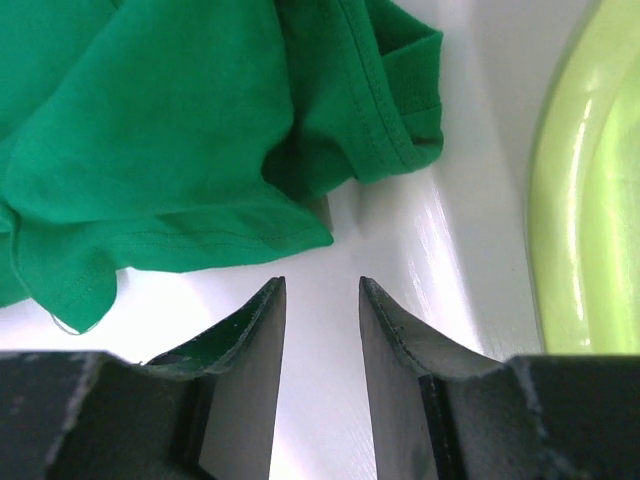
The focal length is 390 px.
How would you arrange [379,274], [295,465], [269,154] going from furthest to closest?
[295,465] > [379,274] > [269,154]

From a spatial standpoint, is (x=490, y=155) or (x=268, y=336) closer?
(x=268, y=336)

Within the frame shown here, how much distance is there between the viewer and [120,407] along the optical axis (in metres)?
0.04

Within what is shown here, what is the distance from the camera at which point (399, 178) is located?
16.7cm

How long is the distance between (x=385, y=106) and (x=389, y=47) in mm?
24

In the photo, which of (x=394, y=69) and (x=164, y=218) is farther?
(x=164, y=218)

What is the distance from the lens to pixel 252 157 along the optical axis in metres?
0.15

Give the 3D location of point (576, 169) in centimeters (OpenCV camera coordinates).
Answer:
(8.7, -2.4, 13.1)

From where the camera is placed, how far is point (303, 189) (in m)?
0.16

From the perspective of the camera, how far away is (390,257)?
0.594 ft

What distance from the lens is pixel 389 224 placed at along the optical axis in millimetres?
176

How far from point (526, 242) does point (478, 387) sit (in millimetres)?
133

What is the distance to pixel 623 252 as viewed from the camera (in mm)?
137

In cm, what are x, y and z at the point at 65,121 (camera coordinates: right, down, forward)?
(-10.9, -5.0, 16.4)

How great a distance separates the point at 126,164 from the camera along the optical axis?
0.16 m

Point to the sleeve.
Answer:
[400, 90]

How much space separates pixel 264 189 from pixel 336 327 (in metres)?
0.09

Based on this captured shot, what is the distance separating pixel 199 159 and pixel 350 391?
145 millimetres
